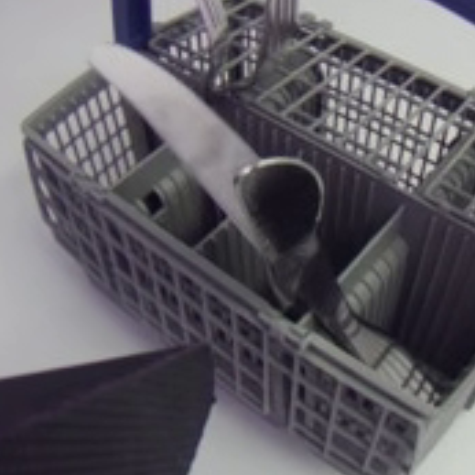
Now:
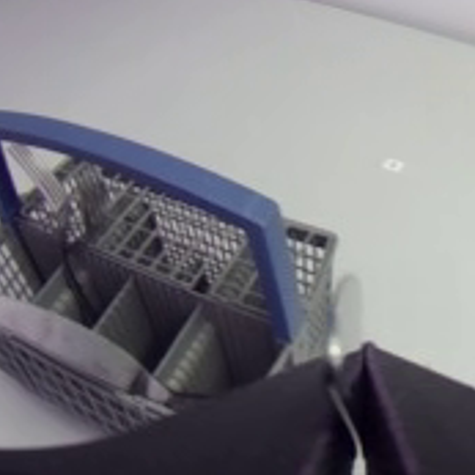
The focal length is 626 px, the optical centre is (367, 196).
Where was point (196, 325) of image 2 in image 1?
[393, 232]
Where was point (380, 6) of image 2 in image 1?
out of view
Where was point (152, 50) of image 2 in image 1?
out of view
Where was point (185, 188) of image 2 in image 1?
out of view
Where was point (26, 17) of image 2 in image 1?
out of view
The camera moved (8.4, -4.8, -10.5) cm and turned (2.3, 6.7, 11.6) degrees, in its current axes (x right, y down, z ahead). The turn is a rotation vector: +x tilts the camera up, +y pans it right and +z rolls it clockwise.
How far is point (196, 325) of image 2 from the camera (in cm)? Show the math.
In image 1: (393, 232)
Lens distortion: too large to triangulate
Depth ≈ 35.0 cm
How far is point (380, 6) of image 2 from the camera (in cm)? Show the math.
In image 1: out of view, so can't triangulate
Depth ≈ 83.2 cm
